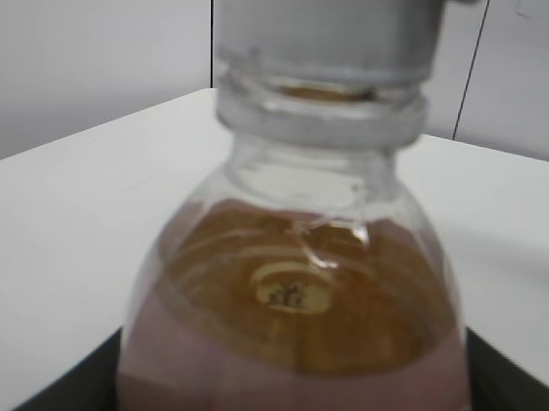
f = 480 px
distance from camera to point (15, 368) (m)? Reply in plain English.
Point (15, 368) is at a depth of 0.25 m.

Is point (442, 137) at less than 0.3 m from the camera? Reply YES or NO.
NO

